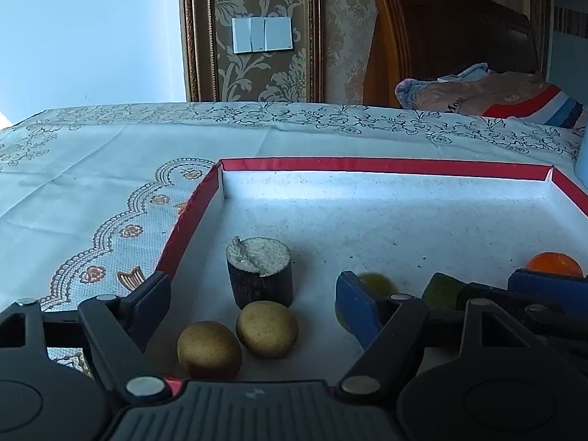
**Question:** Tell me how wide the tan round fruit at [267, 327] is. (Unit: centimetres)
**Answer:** roughly 2.8 cm

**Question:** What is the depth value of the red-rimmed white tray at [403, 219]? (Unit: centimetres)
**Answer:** roughly 26.4 cm

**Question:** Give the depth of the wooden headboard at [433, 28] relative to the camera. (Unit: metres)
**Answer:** roughly 1.143 m

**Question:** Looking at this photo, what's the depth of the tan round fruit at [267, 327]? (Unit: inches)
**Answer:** roughly 6.1 in

